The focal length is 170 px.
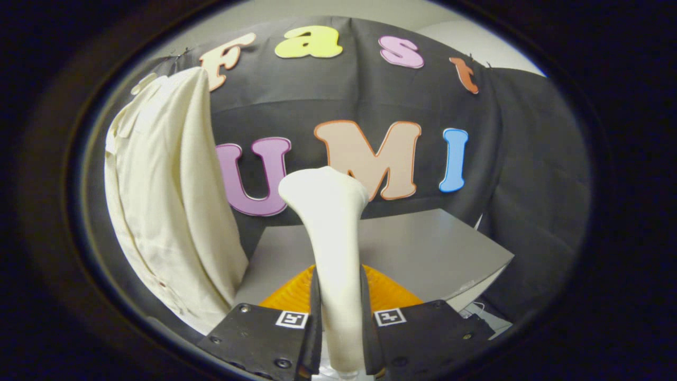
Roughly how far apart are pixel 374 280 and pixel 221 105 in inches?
24.97

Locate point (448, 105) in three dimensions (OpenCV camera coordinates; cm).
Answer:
(41.1, -40.9, 48.5)

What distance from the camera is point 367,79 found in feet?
1.395

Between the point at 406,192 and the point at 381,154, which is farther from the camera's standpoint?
the point at 406,192

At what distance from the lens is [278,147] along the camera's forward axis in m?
0.462

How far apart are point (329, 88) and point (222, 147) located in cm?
39.1

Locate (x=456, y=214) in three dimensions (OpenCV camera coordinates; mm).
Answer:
(535, 92, 685)

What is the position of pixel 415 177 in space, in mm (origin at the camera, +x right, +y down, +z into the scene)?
(259, -84, 576)

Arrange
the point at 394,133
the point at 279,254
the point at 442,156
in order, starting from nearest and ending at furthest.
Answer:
the point at 279,254 < the point at 394,133 < the point at 442,156

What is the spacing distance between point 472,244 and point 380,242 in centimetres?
22.2

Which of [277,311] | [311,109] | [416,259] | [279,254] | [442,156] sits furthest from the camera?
[442,156]

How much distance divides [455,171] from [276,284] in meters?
0.734

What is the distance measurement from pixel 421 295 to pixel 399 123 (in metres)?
0.531

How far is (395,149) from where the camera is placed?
0.521 metres

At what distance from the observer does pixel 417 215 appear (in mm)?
467

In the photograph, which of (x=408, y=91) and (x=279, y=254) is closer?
(x=279, y=254)

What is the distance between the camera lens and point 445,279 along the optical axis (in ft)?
0.726

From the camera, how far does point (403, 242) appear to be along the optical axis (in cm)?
34.6

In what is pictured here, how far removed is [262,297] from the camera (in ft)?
0.664

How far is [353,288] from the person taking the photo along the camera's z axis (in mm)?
110

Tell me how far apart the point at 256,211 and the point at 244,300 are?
16.17 inches

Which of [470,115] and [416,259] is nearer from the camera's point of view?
[416,259]

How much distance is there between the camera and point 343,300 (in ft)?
0.343
